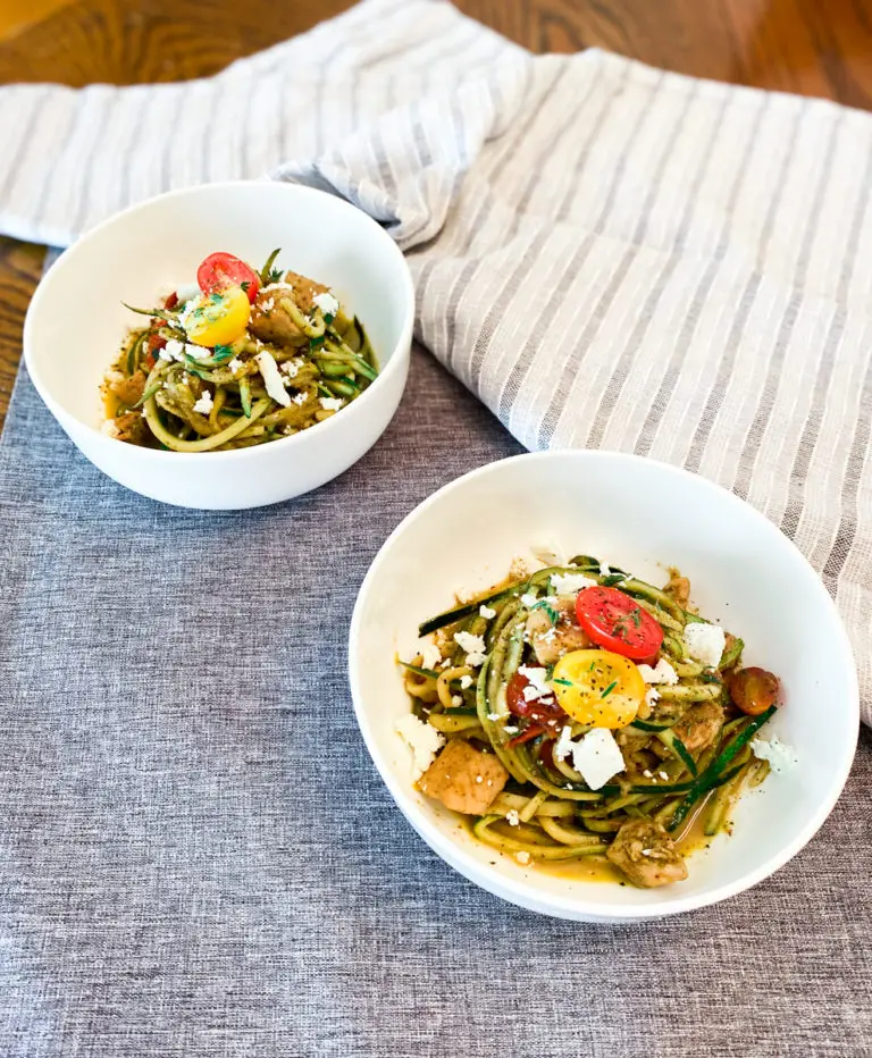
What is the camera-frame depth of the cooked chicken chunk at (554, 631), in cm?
38.0
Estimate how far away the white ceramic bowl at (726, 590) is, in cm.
40.6
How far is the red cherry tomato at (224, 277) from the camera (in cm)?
46.0
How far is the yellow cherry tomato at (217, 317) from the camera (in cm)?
44.3
